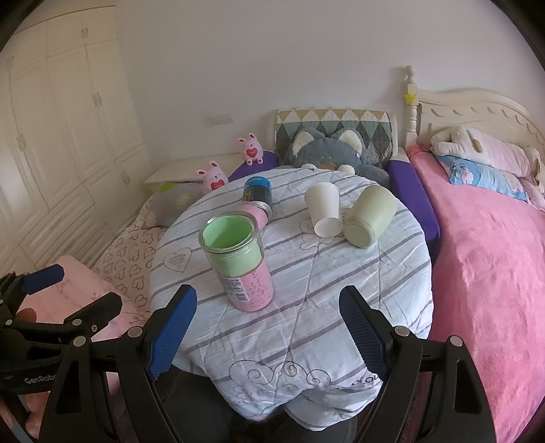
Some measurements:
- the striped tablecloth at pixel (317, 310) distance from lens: 27 cm
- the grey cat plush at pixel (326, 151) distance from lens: 100 cm
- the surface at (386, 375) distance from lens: 5 cm
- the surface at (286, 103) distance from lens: 124 cm
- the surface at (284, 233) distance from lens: 42 cm
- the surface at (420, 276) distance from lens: 28 cm
